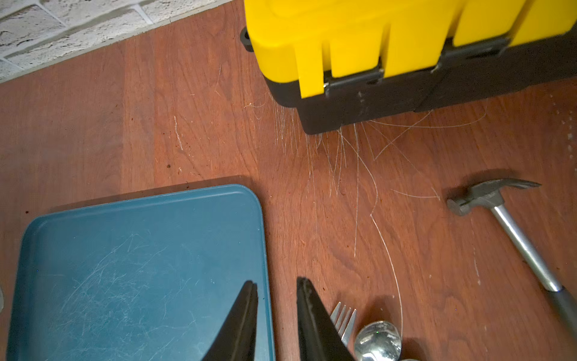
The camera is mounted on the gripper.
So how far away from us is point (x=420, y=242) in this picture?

Its depth is about 200 mm.

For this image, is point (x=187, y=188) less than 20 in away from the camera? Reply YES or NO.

YES

